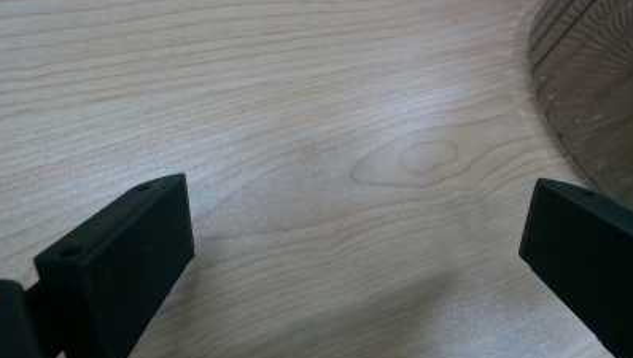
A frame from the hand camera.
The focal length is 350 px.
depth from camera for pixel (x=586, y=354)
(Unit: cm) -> Approx. 10.5 centimeters
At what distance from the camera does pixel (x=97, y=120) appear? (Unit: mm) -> Approx. 119 millimeters
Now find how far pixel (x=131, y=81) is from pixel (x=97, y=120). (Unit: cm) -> Approx. 1.9 centimeters
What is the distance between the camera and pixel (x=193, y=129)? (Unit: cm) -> Approx. 12.2 centimeters
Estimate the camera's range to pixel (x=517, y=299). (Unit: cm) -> Approx. 11.0 centimeters
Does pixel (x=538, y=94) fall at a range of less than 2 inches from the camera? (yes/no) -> No
